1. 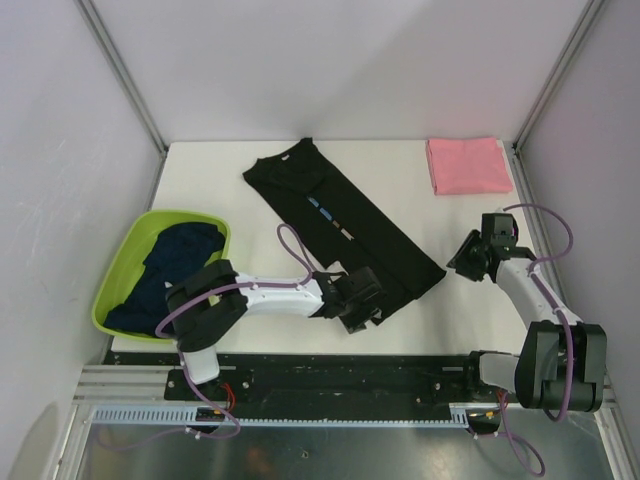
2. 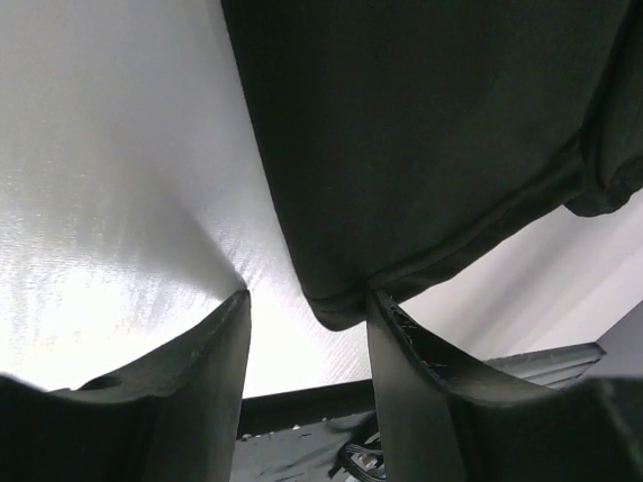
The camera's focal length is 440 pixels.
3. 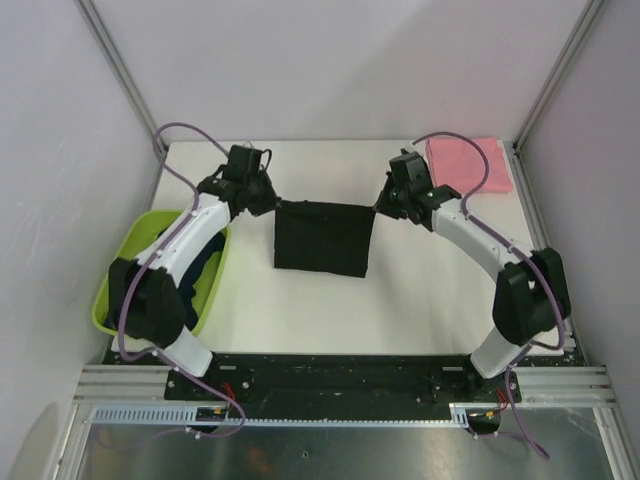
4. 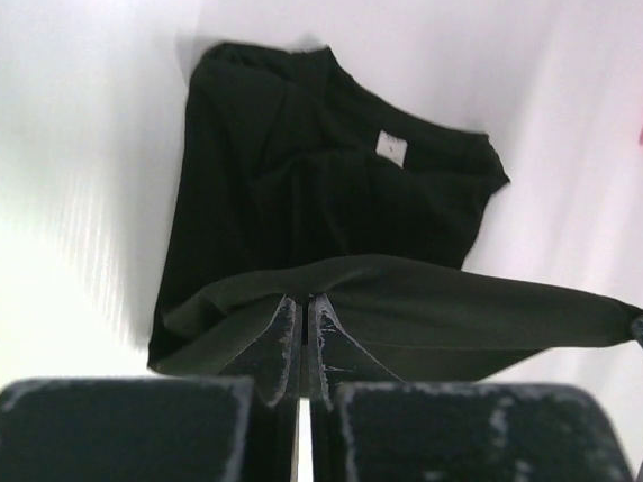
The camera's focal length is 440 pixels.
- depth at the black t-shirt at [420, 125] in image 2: 0.129 meters
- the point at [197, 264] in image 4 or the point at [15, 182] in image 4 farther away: the point at [197, 264] in image 4
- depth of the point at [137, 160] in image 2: 0.098 meters
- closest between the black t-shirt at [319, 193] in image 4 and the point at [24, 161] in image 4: the point at [24, 161] in image 4
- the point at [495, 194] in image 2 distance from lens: 0.172 meters
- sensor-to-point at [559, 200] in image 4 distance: 0.437 meters
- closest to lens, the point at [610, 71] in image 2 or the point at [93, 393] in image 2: the point at [93, 393] in image 2
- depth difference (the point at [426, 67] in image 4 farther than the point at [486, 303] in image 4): 0.110 meters
